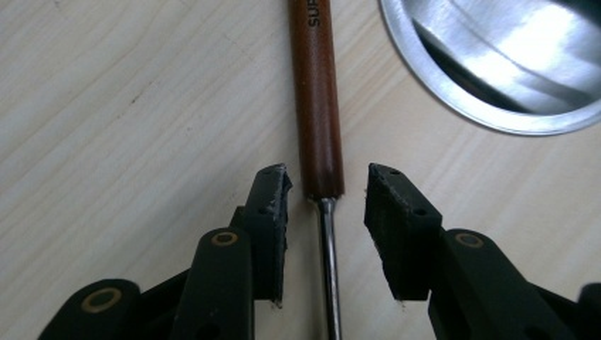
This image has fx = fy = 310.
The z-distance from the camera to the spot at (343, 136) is 13.9 centimeters.
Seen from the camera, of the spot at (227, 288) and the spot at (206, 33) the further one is the spot at (206, 33).
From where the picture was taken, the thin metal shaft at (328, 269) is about 12.9 centimeters away.
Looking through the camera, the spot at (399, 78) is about 14.2 centimeters away.
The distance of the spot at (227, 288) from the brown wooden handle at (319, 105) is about 8.9 centimeters.
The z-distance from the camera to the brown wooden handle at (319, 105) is 12.8 centimeters.
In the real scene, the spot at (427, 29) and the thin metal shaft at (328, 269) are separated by 11.8 centimeters, point to point.
